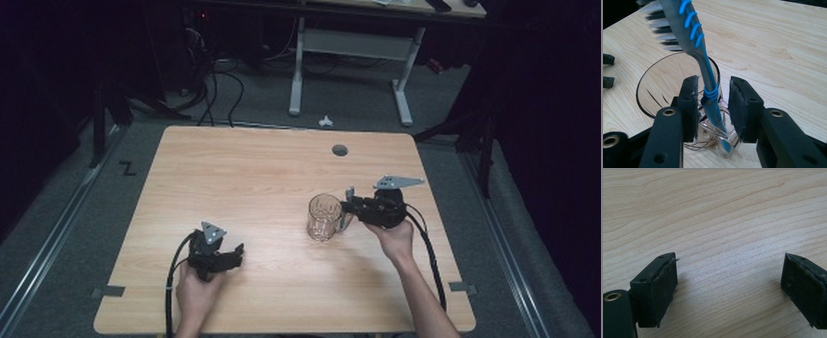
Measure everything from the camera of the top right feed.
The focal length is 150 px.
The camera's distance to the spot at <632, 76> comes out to 11.6 inches.
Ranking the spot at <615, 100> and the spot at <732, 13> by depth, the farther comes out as the spot at <732, 13>.
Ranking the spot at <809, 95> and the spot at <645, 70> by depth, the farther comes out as the spot at <645, 70>.
